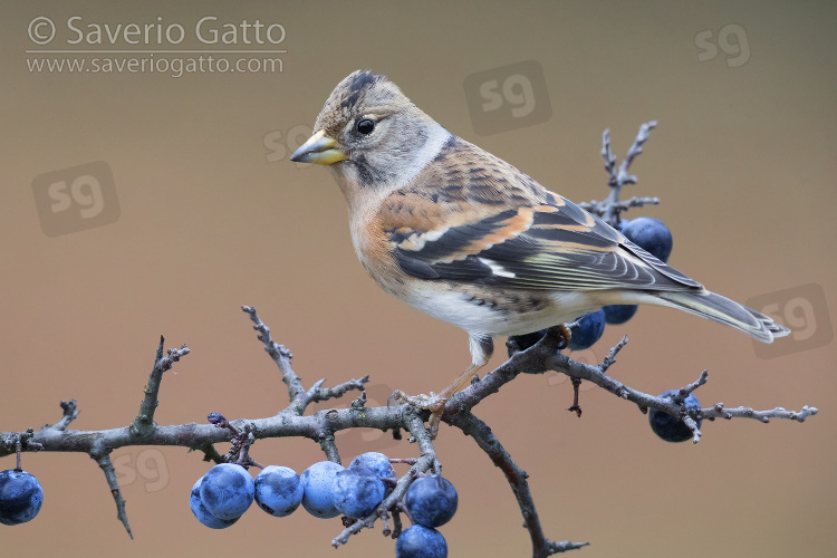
From the lens, the bird is about 33.8 centimetres away.
From the look of it, the surface at column 497, row 298 is 32.9 centimetres from the camera.
The camera is separated from the surface at column 338, row 145 by 34.1 centimetres.
The camera sees the surface at column 381, row 270 at a depth of 34.5 centimetres.
